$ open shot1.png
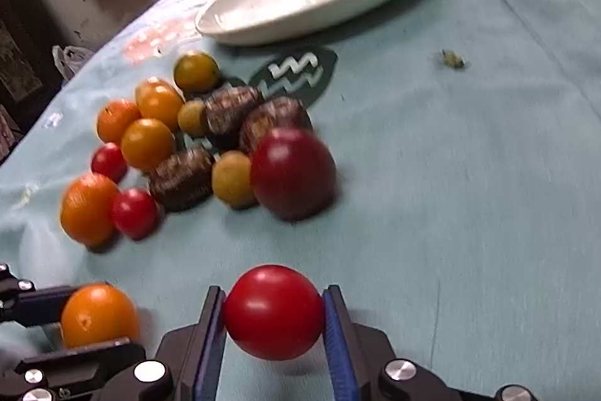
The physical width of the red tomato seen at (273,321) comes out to 0.031 metres.
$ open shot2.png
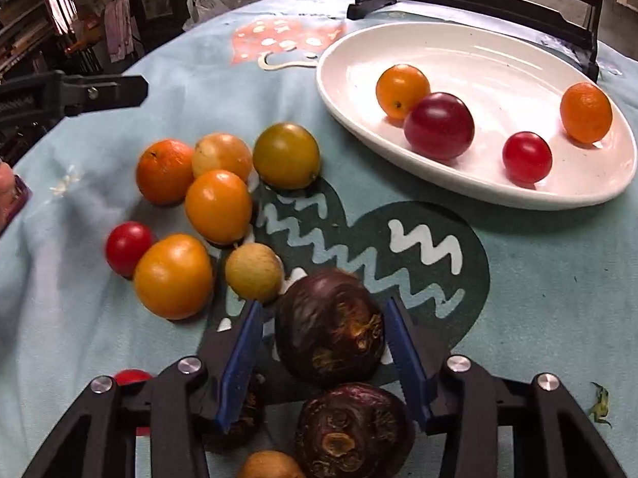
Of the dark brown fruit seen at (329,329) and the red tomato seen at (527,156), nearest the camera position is the dark brown fruit.
